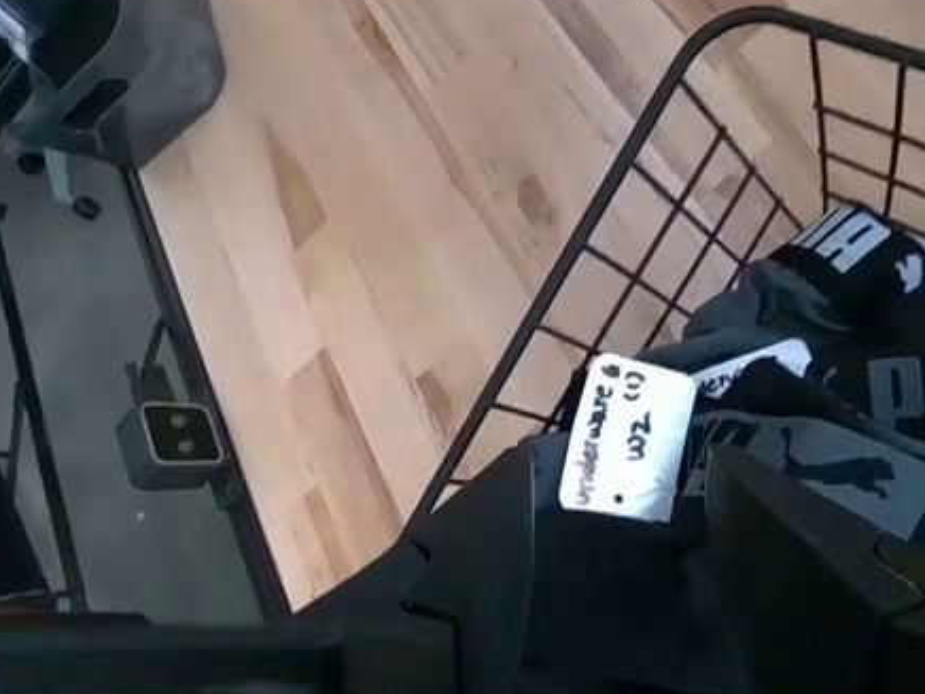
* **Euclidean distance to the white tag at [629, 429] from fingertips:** 4.1in.
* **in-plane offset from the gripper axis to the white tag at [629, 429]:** Right by 0.3in and down by 1.6in.
